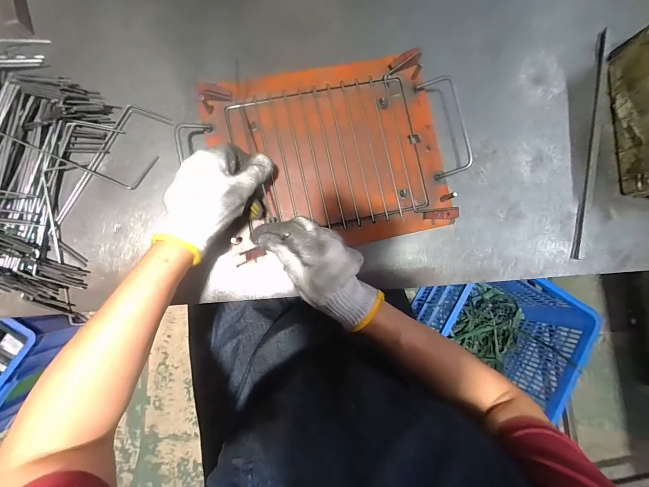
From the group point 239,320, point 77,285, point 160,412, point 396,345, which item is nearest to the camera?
point 396,345

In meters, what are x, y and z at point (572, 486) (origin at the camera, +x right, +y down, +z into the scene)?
(0.173, 0.170, 0.213)

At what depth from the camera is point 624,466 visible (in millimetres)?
1131

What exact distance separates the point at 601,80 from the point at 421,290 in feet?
2.540

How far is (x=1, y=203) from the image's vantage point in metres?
0.366

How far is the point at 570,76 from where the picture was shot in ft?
1.513

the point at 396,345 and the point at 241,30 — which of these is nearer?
the point at 396,345

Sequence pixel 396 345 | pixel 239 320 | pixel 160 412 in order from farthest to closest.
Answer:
pixel 160 412 → pixel 239 320 → pixel 396 345

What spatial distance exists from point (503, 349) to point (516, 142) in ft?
2.904

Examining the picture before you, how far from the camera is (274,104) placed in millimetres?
408

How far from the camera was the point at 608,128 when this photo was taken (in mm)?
459

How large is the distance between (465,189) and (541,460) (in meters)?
0.319

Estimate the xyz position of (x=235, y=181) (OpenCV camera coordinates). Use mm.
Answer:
(-91, -64, 313)

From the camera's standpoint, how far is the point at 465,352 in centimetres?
34.1

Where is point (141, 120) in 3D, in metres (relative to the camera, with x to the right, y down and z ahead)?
(-0.240, -0.161, 0.402)

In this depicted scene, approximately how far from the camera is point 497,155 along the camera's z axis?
1.464ft

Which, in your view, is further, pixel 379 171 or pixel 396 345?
pixel 379 171

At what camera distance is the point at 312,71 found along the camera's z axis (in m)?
0.417

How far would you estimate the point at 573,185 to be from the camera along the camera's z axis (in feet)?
1.492

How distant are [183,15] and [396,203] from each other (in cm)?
38.4

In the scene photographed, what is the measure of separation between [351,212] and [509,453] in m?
0.291

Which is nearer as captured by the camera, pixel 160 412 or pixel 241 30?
pixel 241 30

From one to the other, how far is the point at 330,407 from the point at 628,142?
1.814ft
